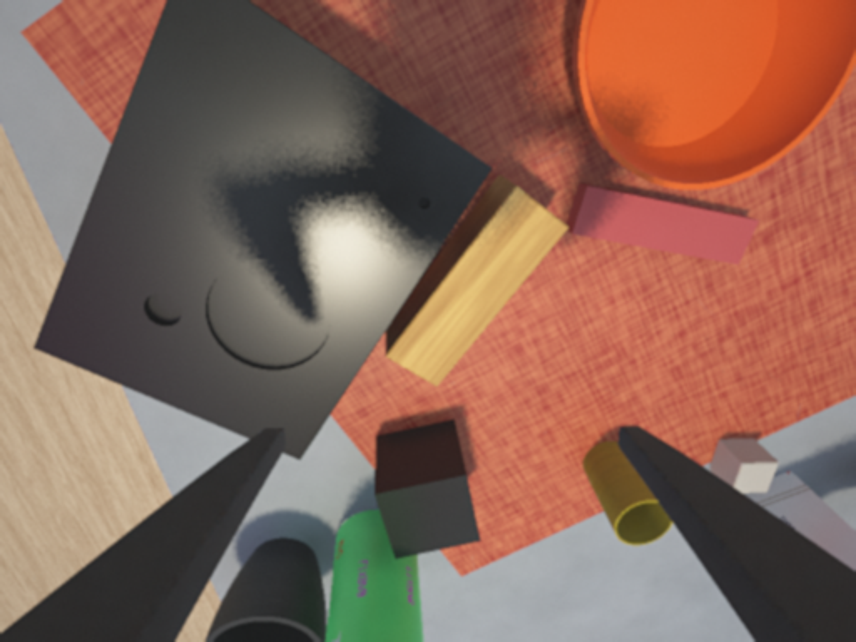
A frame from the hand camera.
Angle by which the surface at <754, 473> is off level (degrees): 0°
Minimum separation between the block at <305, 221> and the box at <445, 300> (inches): 0.4 inches
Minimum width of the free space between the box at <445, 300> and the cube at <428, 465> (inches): 1.9 inches
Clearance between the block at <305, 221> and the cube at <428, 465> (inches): 1.7 inches
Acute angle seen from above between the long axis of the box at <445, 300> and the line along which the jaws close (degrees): 53°
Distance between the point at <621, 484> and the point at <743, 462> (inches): 3.3 inches
